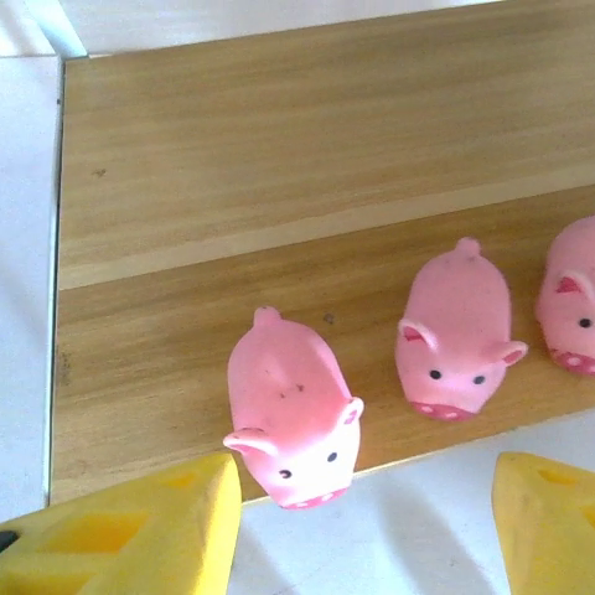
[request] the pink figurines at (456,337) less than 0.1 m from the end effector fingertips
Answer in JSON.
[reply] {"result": true}
